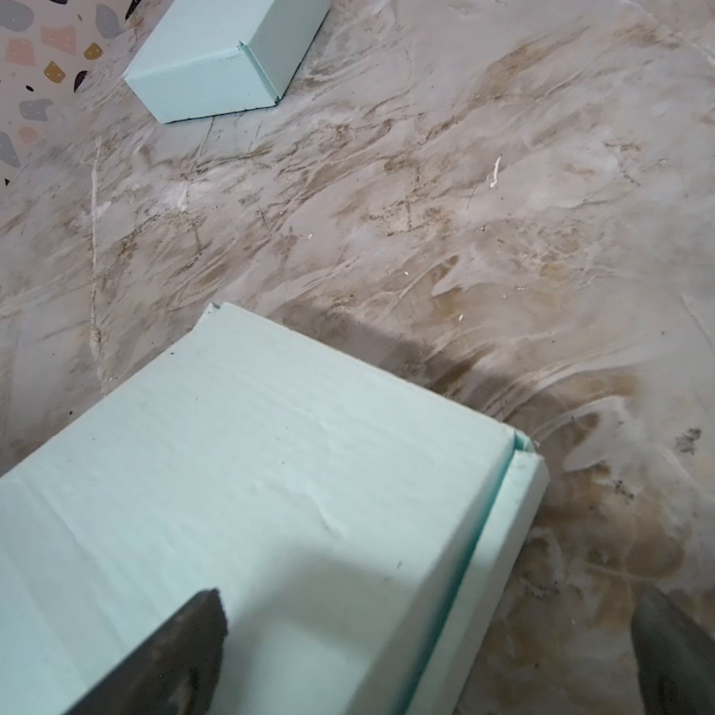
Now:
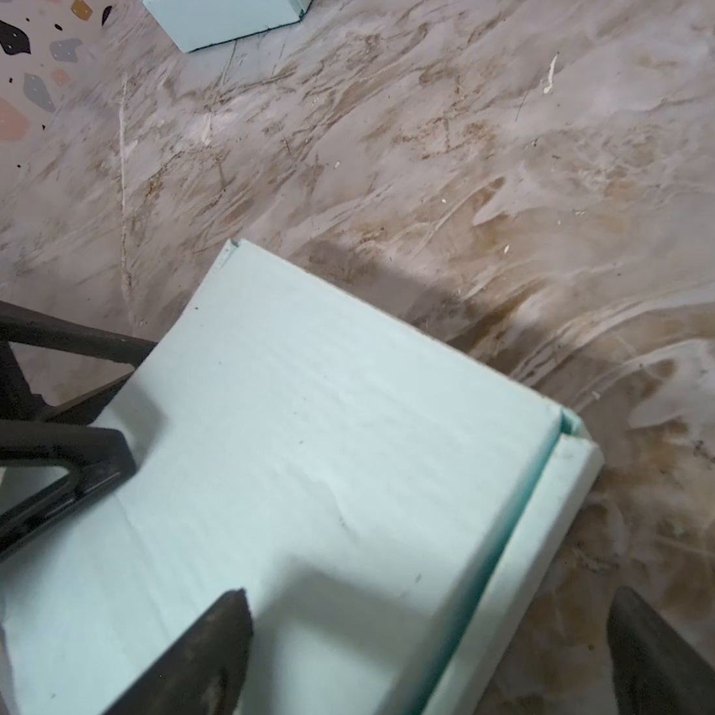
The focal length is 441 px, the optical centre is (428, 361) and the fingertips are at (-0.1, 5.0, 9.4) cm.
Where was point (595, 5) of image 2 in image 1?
[530, 119]
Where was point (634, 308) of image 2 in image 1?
[566, 369]
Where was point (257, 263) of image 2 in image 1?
[239, 320]
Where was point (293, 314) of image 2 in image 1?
[274, 360]
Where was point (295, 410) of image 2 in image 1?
[276, 436]
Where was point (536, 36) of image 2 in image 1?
[483, 140]
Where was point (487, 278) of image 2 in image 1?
[444, 341]
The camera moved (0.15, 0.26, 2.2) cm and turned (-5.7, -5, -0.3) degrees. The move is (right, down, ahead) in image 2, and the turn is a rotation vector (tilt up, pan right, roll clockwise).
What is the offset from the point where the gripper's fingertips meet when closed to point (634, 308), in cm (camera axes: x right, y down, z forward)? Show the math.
Same point in image 1: (566, 369)
Lens distortion: small
With the camera's turn undone = (566, 369) rotated by (5.7, 5, 0.3) degrees = (610, 325)
Shift in x = 610 - 634 = -24 px
Pixels from centre = 610 - 428 = 182 px
Depth = (focal length * move right - pixels from centre * move ahead) / shift = (441 * 0.15 - 182 * 2.2) / (-24) = (66.15 - 400.4) / (-24) = -334.25 / (-24) = 13.9 cm
Right of the camera = (x - centre x) * depth / focal length = (634 - 428) * 13.9 / 441 = 6.5 cm
Down from the camera = (y - centre y) * depth / focal length = (308 - 361) * 13.9 / 441 = -1.7 cm
Offset = (right, down, depth) - fingertips = (6.5, -1.7, 13.9) - (-0.1, 5.0, 9.4) = (6.6, -6.7, 4.5) cm
Between the fingers? no
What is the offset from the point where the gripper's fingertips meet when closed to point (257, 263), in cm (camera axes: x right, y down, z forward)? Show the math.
Same point in image 1: (239, 320)
Lens distortion: small
With the camera's turn undone = (239, 320) rotated by (5.7, 5, 0.3) degrees = (281, 276)
Shift in x = 281 - 257 = 24 px
Pixels from centre = 281 - 428 = -147 px
Depth = (focal length * move right - pixels from centre * move ahead) / shift = (441 * 0.15 - (-147) * 2.2) / 24 = (66.15 - (-323.4)) / 24 = 389.55 / 24 = 16.2 cm
Right of the camera: about -6.3 cm
Down from the camera: about -3.4 cm
Offset = (right, down, depth) - fingertips = (-6.3, -3.4, 16.2) - (-0.1, 5.0, 9.4) = (-6.2, -8.4, 6.8) cm
Between the fingers? no
